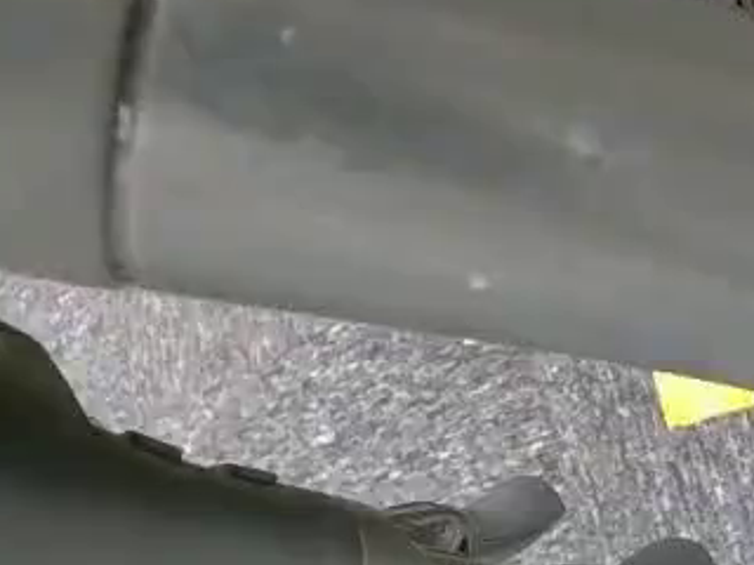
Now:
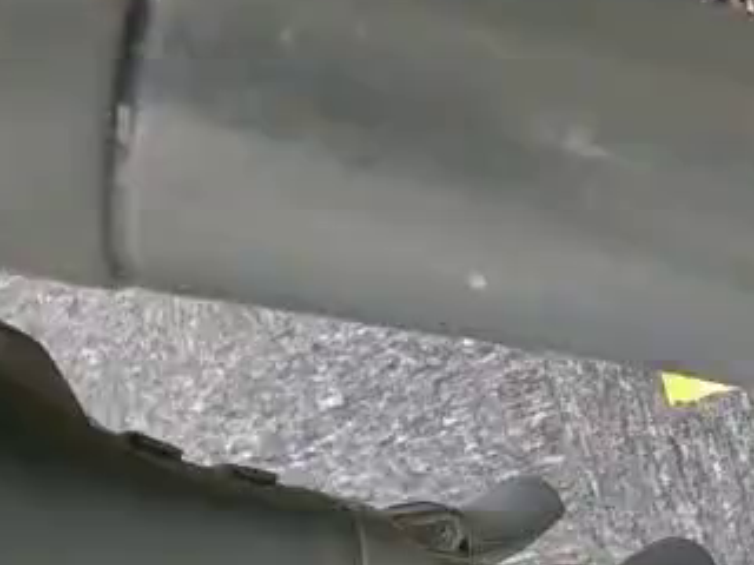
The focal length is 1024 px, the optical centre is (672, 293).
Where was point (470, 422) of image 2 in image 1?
[465, 455]
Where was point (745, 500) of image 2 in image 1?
[749, 522]
